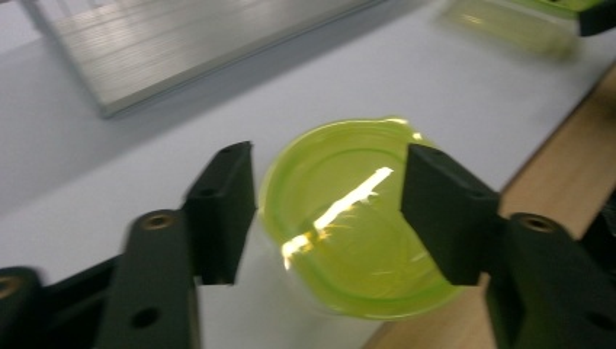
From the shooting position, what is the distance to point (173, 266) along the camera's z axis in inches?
2.41

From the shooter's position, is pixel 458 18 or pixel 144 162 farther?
pixel 458 18

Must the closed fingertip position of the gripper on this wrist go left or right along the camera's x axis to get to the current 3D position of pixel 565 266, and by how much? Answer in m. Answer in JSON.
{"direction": "right", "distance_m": 0.045}

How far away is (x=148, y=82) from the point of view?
26.6 cm

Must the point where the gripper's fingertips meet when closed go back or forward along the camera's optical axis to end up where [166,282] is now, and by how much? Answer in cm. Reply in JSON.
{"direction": "back", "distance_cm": 5.0}

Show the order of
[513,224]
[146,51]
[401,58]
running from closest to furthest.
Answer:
[513,224], [146,51], [401,58]

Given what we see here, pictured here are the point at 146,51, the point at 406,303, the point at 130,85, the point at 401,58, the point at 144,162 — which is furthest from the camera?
the point at 401,58

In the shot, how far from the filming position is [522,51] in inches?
14.06

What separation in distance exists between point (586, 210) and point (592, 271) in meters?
0.24

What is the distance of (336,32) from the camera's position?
354 millimetres

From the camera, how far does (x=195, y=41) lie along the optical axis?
30.4 centimetres

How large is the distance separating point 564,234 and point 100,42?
0.36 metres

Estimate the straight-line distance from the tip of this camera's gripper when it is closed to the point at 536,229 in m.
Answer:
0.06

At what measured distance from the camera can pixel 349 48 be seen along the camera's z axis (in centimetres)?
33.8

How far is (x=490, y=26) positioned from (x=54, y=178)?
18.55 inches

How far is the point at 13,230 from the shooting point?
0.653 ft

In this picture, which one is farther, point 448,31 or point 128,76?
point 448,31

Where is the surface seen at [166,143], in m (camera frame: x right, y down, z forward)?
(-0.111, -0.025, 0.247)

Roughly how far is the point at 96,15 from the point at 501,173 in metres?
0.41

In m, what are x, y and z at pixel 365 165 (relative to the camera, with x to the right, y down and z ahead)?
(0.033, -0.006, 0.183)

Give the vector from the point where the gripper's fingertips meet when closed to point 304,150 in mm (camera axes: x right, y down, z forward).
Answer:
(-7, -9, 71)

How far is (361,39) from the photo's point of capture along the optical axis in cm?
34.9

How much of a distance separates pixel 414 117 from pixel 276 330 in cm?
21.0

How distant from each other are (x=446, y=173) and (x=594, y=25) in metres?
0.29

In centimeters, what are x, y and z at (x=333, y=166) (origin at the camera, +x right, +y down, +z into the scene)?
(1.4, -0.5, 18.2)

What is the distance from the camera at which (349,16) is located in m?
0.38

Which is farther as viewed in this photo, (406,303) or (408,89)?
(408,89)
